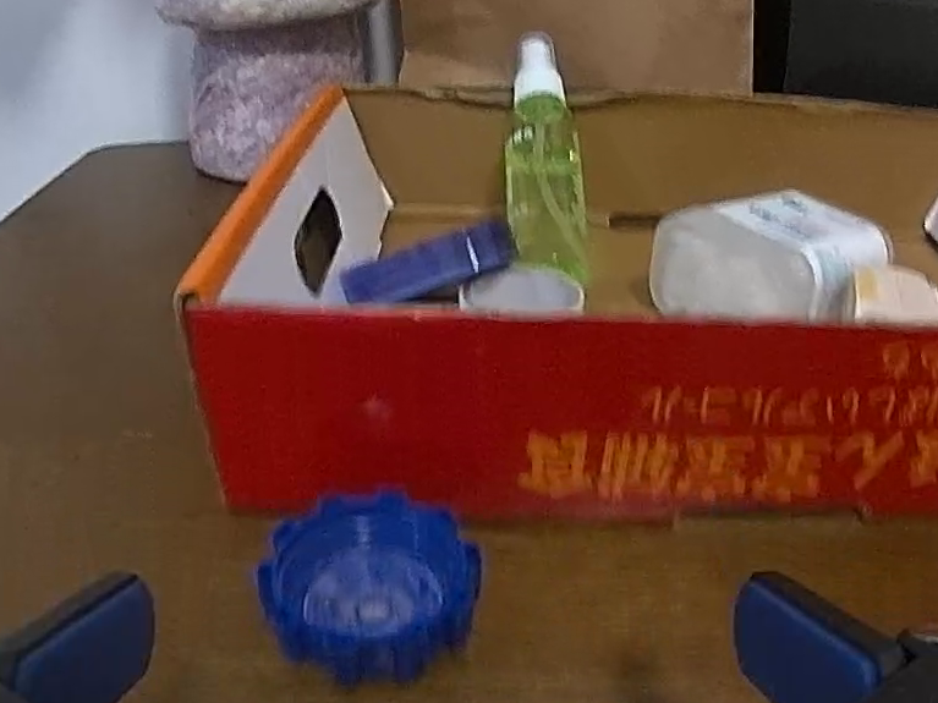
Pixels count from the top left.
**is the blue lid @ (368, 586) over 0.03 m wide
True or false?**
True.

